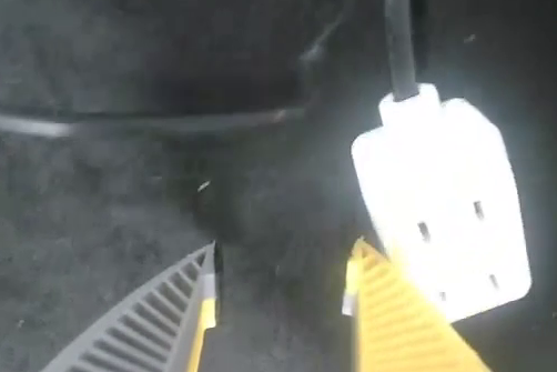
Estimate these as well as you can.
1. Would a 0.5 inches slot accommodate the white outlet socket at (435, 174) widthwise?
Nope.
